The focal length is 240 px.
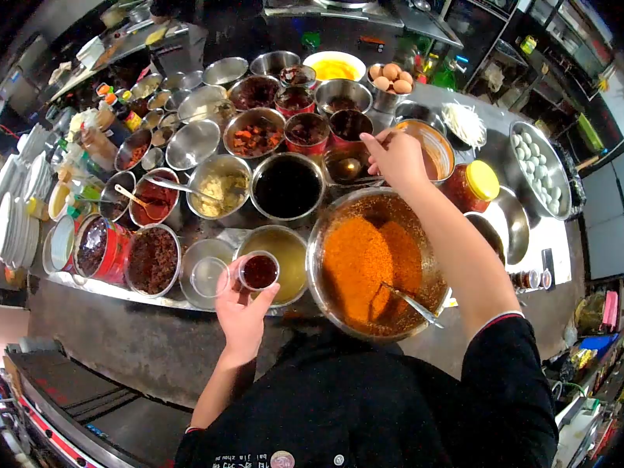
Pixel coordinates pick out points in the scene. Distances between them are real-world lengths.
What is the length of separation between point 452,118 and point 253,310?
2.587 ft

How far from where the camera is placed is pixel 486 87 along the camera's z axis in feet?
5.030

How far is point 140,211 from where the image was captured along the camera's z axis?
19.99 inches

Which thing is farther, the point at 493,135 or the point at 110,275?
the point at 493,135

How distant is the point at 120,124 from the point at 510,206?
50.46 inches

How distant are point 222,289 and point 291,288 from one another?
25.1 centimetres

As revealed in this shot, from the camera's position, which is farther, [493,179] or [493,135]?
[493,135]

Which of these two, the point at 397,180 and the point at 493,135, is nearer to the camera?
the point at 397,180

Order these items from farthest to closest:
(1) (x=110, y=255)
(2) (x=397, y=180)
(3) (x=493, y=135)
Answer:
1. (3) (x=493, y=135)
2. (1) (x=110, y=255)
3. (2) (x=397, y=180)

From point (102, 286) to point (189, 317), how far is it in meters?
0.812

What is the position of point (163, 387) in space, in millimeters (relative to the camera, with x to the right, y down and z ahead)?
(-1058, 1096, 1205)

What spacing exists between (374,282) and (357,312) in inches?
2.96

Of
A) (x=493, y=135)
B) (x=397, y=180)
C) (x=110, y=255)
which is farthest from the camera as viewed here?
(x=493, y=135)

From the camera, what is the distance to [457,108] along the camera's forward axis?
62.7cm

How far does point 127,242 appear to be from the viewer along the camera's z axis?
0.455 meters

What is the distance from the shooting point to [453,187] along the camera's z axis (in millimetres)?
479

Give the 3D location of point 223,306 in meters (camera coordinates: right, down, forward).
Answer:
(-0.120, 0.098, 0.302)

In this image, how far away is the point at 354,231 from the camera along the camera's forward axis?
1.755ft

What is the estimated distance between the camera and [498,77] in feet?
4.273

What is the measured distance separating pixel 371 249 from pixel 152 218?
55.1 cm

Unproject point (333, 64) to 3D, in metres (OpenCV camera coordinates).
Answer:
(0.078, -0.582, 0.673)

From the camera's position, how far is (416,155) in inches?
11.98

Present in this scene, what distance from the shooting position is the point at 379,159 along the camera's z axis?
1.091 feet
